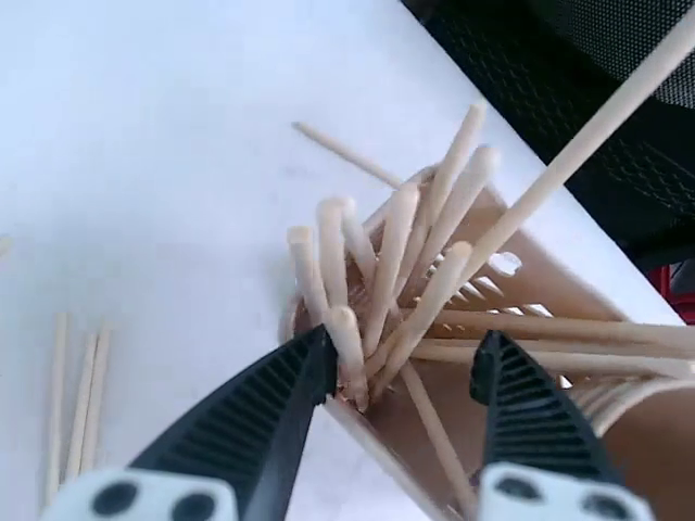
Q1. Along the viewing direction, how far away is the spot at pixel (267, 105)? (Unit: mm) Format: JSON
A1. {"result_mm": 313}

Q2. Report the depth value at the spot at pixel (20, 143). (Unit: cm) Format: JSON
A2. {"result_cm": 26.1}

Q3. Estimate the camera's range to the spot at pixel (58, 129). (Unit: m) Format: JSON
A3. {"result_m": 0.268}

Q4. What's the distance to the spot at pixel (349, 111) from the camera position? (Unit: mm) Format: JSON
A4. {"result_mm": 332}

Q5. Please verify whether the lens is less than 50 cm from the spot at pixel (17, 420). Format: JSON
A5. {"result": true}

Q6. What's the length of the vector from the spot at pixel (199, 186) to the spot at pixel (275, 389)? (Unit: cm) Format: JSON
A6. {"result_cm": 21.0}

